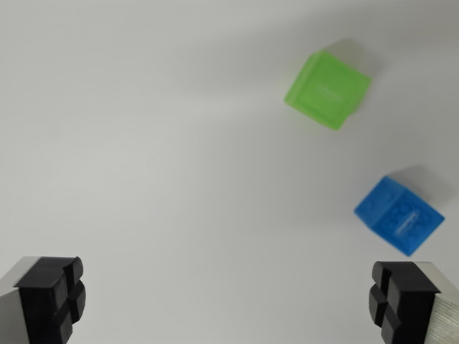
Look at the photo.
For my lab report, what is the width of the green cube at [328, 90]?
About 0.068 metres across.
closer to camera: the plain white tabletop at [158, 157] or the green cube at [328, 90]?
The green cube.
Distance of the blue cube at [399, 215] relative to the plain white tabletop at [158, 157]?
They're about 0.262 metres apart.
